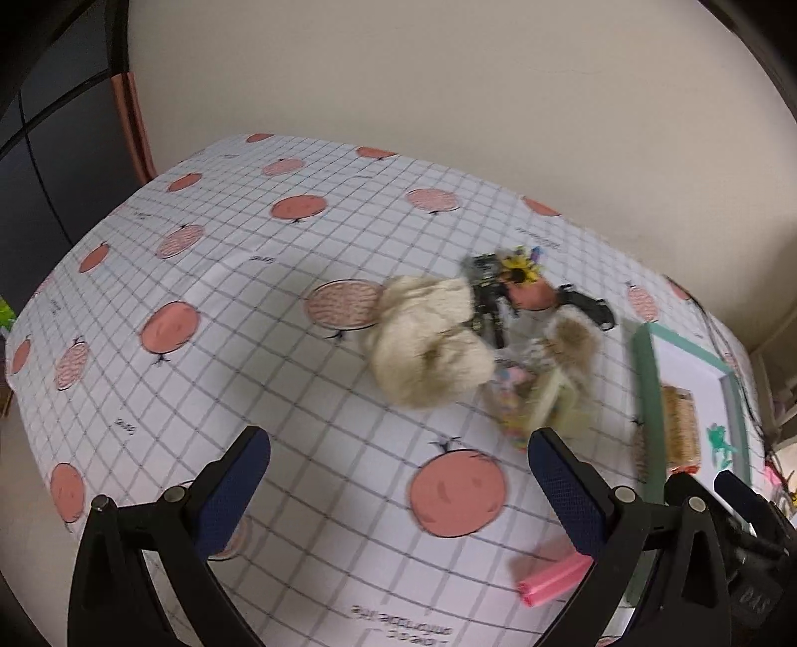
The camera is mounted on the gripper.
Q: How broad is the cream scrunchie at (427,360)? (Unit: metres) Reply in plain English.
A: That'd be about 0.069 metres.
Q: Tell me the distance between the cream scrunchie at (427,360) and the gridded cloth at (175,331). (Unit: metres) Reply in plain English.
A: About 0.230 metres.
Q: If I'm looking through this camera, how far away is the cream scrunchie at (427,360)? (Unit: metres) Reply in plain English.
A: 0.201 metres or so.
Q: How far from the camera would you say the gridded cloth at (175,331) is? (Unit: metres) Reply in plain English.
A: Roughly 0.232 metres from the viewpoint.
